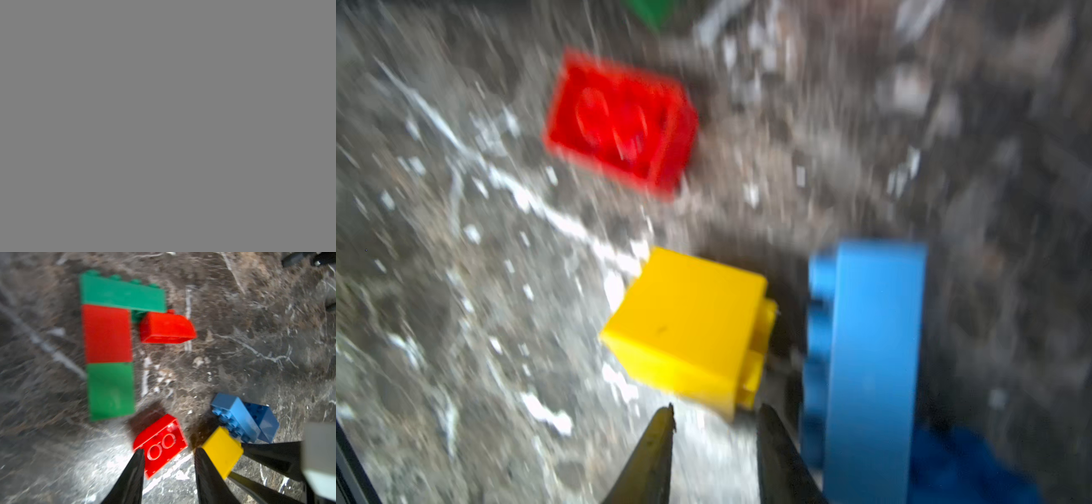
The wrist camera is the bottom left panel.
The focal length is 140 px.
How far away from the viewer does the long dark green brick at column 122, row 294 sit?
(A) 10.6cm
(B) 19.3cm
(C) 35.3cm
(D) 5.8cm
A
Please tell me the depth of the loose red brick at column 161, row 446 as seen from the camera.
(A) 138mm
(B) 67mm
A
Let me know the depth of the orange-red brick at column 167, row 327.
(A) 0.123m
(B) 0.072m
A
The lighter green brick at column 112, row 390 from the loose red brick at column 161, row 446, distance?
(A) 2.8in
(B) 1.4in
A
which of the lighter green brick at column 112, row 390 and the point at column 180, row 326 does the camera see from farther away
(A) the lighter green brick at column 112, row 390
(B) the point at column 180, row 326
B
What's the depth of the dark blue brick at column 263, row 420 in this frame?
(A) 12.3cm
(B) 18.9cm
B
